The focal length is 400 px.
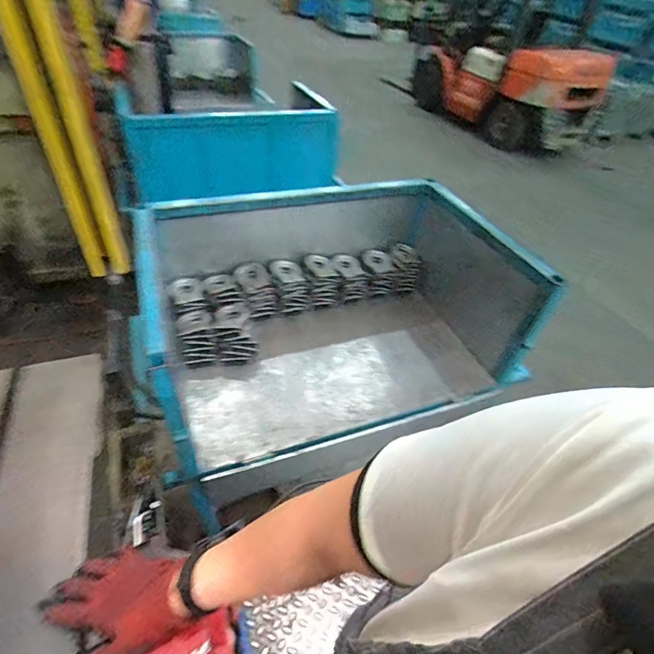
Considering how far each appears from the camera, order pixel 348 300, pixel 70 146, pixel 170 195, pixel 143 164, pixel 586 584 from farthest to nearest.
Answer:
pixel 170 195, pixel 143 164, pixel 348 300, pixel 70 146, pixel 586 584

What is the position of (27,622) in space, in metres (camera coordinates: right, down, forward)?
(-0.341, 0.337, 0.451)

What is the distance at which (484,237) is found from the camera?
1.23 metres

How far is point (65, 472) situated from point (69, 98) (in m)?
0.54

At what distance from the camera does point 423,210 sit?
1351 mm

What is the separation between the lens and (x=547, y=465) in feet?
0.59

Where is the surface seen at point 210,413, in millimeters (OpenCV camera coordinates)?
(-328, 243, 1110)

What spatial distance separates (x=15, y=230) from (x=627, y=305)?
2.97m

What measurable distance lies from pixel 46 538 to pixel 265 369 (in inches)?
29.73

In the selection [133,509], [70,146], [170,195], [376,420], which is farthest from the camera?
[170,195]

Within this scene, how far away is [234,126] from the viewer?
6.719 feet

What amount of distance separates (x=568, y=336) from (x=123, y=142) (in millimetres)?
2157

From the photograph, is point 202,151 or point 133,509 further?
point 202,151

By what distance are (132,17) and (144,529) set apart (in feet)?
8.48

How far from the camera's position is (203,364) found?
1189 mm

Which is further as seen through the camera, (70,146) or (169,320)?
(169,320)

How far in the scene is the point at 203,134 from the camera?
204.8 centimetres

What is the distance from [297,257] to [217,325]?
1.312 feet

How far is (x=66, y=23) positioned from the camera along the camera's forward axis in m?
1.71

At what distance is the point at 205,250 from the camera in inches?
53.39

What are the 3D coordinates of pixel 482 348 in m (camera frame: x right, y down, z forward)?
(0.570, 0.080, 1.452)

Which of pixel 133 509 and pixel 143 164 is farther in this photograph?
pixel 143 164

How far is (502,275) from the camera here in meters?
1.24
